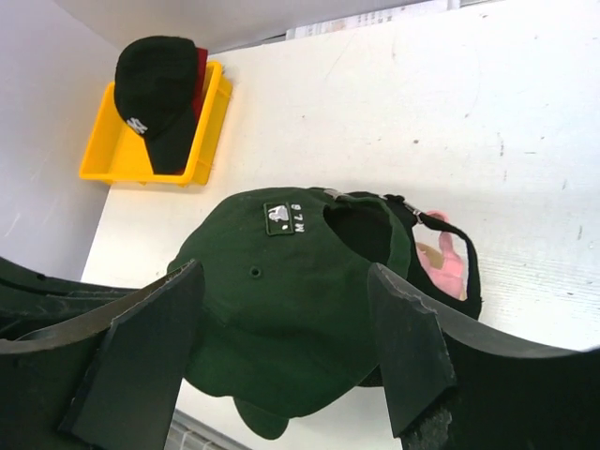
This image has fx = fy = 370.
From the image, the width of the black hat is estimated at 5.6 in.
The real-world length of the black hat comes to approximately 10.0 in.
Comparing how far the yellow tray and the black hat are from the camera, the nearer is the black hat.
